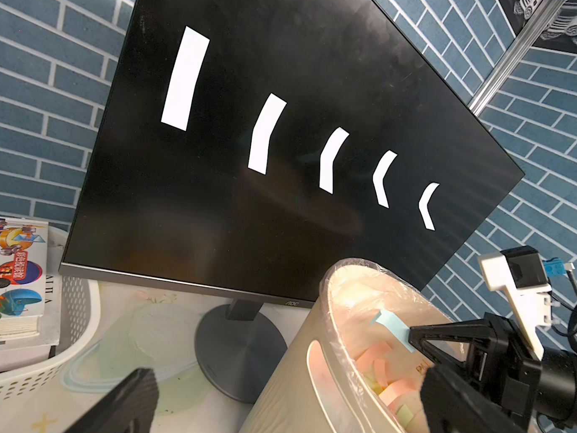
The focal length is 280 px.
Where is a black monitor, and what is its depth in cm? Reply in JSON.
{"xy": [291, 148], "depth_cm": 31.4}
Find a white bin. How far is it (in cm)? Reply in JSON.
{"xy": [318, 405], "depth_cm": 26.0}
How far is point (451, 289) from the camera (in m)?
0.80
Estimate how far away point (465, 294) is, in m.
0.77
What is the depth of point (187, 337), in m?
0.52
